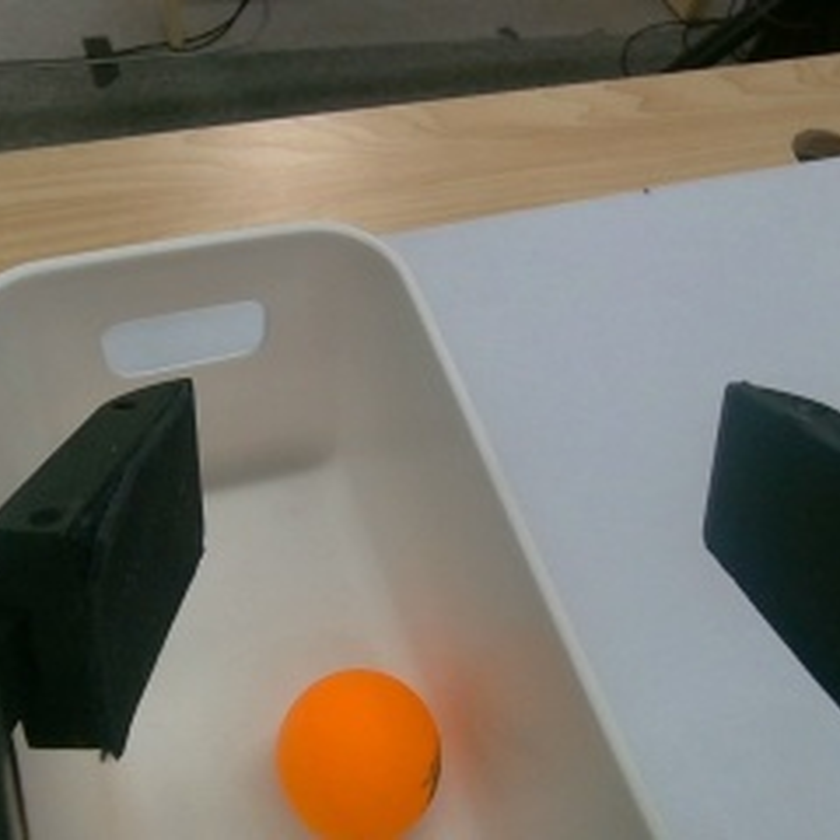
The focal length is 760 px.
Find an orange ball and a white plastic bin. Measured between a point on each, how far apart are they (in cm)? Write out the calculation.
Orange ball: pixel (358, 733), depth ≈ 19.8 cm
White plastic bin: pixel (369, 568), depth ≈ 24.1 cm
Gap in the image plane ≈ 3.5 cm
Depth gap = 24.1 - 19.8 = 4.3 cm
Distance = sqrt(gap in the image plane^2 + depth gap^2) = sqrt(3.5^2 + 4.3^2) = 5.5 cm
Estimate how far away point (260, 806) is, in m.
0.21
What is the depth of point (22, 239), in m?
0.32
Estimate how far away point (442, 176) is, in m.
0.37
